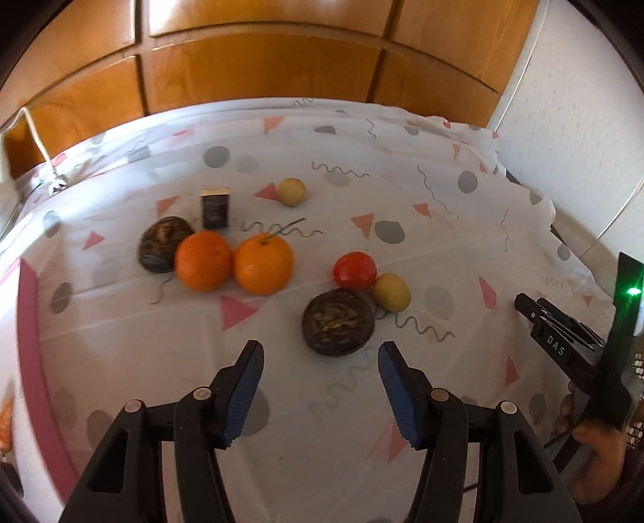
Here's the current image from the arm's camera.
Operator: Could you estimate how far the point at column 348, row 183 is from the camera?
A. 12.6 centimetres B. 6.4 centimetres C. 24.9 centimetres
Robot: C
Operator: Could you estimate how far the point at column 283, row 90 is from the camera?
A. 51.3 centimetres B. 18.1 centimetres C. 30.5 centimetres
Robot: C
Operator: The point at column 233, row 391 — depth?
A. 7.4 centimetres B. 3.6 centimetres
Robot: A
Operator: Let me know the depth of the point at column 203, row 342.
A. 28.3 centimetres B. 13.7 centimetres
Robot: B
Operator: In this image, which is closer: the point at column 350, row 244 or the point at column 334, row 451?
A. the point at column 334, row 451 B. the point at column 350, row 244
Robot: A
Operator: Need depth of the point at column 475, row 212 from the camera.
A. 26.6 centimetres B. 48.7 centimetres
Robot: A
